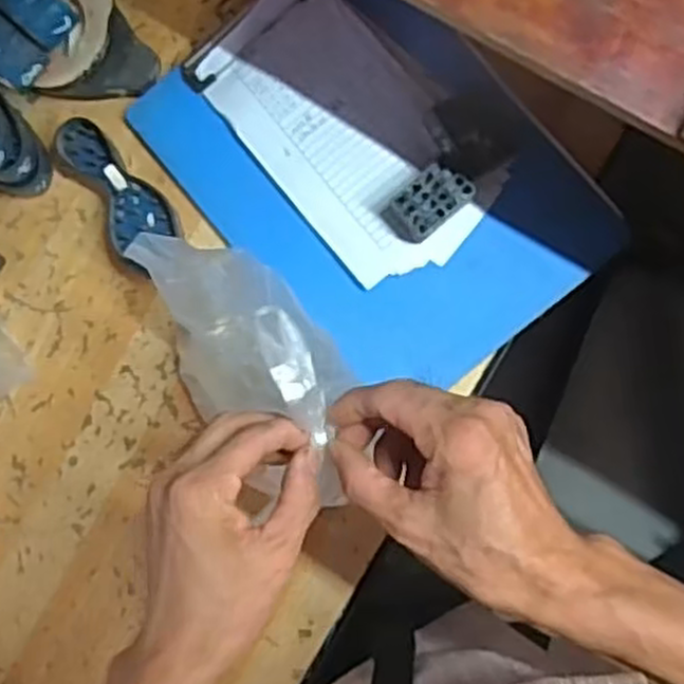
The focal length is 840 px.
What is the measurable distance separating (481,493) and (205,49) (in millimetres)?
400

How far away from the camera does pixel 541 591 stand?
393 millimetres

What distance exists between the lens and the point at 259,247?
63.1cm

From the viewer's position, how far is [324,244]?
2.039 ft

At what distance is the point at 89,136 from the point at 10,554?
1.088 feet

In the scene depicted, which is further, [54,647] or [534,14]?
[54,647]

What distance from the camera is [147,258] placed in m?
0.57

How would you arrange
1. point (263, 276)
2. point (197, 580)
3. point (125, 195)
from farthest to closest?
point (125, 195)
point (263, 276)
point (197, 580)

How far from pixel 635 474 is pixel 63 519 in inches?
36.92

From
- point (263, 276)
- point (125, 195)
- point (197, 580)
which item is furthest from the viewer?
point (125, 195)

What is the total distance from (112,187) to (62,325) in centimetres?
11.7

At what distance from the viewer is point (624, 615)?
384mm

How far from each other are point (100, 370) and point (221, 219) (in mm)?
150

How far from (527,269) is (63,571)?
42.2 cm

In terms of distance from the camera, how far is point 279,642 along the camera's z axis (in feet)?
2.10

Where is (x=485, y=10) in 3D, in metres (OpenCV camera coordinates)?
(0.070, -0.165, 0.421)

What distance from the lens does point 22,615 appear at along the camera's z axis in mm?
643

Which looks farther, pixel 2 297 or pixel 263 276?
pixel 2 297

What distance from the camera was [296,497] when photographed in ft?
1.40

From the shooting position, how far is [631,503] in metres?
1.31

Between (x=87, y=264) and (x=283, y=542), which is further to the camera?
(x=87, y=264)

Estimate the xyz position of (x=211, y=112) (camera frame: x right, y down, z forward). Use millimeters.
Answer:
(-99, -173, 624)

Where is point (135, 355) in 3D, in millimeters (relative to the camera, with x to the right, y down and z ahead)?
(-161, 10, 638)
